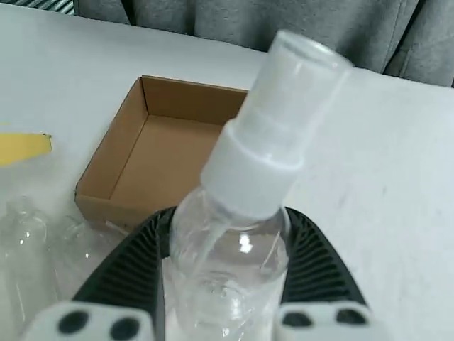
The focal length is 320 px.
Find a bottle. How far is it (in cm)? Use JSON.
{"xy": [240, 252], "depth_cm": 11.6}
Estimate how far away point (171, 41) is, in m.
0.492
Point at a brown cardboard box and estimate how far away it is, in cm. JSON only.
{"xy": [147, 163], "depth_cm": 33.6}
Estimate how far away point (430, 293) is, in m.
0.269
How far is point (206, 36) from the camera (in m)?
0.501
